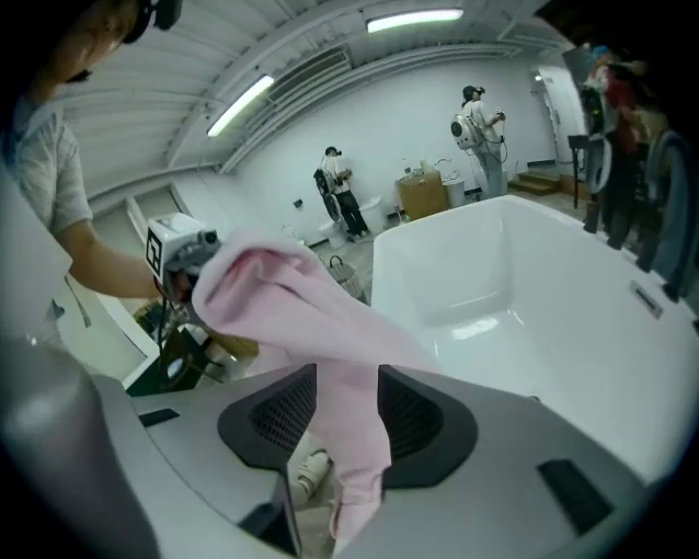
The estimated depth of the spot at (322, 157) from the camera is 268.9 centimeters.
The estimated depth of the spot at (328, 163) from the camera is 230.6 centimeters.
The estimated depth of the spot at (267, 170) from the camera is 290.9 centimeters.
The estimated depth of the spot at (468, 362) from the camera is 55.6 centimeters.
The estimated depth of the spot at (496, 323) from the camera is 60.6 centimeters.
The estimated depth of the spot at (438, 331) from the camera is 73.0 centimeters.
